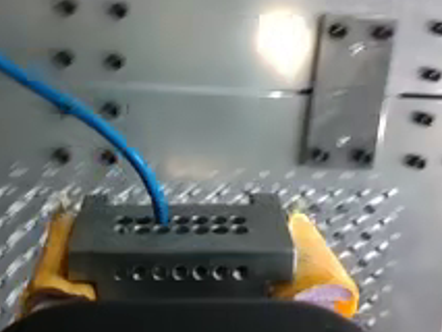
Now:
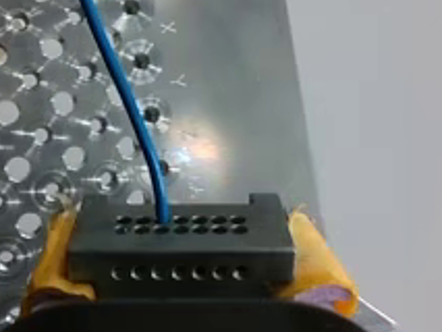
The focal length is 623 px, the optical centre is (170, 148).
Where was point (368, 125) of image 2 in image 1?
out of view
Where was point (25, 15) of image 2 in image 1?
out of view
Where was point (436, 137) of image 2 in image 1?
out of view
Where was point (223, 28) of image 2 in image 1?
out of view
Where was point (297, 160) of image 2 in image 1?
out of view
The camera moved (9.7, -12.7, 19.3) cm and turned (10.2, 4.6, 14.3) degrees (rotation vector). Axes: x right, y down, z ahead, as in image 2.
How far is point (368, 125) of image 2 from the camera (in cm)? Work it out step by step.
Same point in image 1: out of view, so can't triangulate
Depth ≈ 26.6 cm
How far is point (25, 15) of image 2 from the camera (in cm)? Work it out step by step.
Same point in image 1: out of view, so can't triangulate
Depth ≈ 21.7 cm
